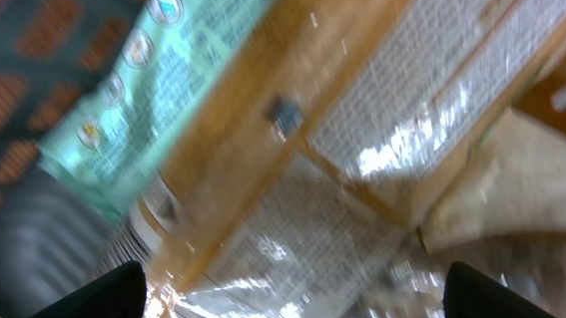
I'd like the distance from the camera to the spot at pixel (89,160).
Depth: 14.2 cm.
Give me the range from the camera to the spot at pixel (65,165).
The spot at pixel (65,165) sits about 14.6 cm away.
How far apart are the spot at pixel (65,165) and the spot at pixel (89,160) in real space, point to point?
approx 1.4 cm
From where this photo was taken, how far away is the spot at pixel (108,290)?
7.6 cm.
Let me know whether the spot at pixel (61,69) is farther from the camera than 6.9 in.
No
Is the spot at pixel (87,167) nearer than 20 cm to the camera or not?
Yes
